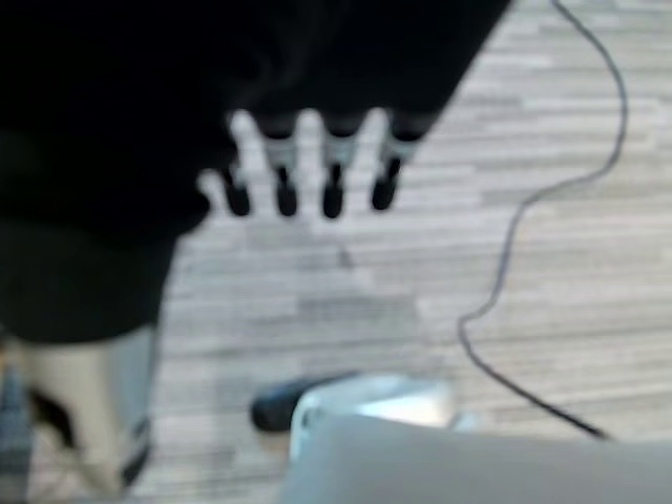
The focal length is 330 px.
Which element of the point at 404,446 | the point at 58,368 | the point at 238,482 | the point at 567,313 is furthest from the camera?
the point at 567,313

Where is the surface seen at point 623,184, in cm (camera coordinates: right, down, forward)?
(60.8, -16.7, 66.7)

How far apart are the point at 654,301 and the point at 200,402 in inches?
31.74

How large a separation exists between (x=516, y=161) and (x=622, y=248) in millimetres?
253

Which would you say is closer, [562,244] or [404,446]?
[404,446]

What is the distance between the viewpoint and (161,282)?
82mm

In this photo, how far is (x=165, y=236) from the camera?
0.074 m

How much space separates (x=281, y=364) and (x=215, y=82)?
0.537 m

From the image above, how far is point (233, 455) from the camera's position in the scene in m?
0.516

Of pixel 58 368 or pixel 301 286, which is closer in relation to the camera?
pixel 58 368

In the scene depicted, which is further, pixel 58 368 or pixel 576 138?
pixel 576 138

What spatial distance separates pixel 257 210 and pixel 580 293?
1.996ft

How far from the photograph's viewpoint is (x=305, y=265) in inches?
24.13

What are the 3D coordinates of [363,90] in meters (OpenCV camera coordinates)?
(0.011, -0.046, 0.086)

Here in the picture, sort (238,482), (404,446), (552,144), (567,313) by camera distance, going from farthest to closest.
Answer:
(552,144), (567,313), (238,482), (404,446)

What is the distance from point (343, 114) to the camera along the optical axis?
96 mm

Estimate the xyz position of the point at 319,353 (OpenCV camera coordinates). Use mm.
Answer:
(-2, 146, 563)

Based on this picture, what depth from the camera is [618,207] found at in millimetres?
650

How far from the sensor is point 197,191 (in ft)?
0.240

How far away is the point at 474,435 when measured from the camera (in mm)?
220

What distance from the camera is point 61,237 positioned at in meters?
0.063

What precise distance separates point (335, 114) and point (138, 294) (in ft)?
0.234

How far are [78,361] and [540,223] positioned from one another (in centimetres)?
74.4
